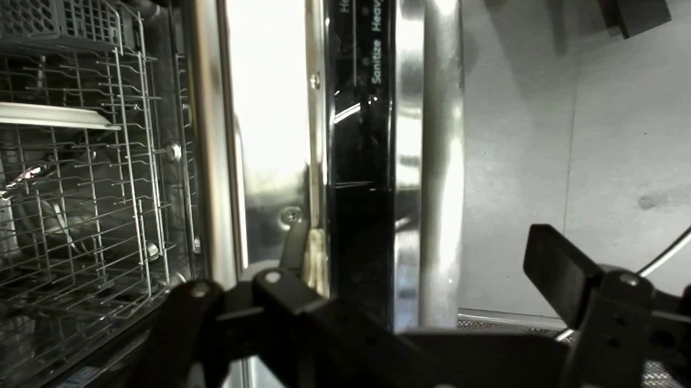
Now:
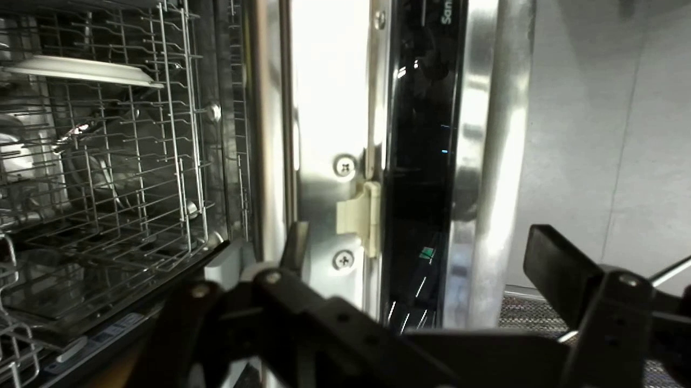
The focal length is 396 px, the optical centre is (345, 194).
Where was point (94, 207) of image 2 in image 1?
[47, 254]
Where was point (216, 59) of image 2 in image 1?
[175, 99]
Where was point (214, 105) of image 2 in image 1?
[174, 145]
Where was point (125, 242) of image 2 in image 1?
[81, 290]
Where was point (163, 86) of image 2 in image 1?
[120, 128]
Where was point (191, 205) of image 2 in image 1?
[152, 246]
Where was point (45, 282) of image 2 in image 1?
out of view
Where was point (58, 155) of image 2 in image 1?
[7, 201]
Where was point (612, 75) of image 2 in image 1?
[553, 106]
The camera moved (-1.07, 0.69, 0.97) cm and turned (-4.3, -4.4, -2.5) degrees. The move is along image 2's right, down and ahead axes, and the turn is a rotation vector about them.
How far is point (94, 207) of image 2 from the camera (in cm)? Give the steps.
In image 1: (47, 254)
Lens distortion: small
Corrected for the turn = (47, 254) rotated by (4.3, 4.4, 2.5) degrees = (92, 210)
Parallax in y = 210 − 207 = 3 px, too small to triangulate
Depth ≈ 81.3 cm
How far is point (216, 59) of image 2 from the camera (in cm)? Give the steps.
In image 1: (175, 99)
Lens distortion: small
Corrected for the turn = (175, 99) rotated by (4.3, 4.4, 2.5) degrees = (212, 64)
Parallax in y = 64 − 59 = 5 px, too small to triangulate
Depth ≈ 71.7 cm
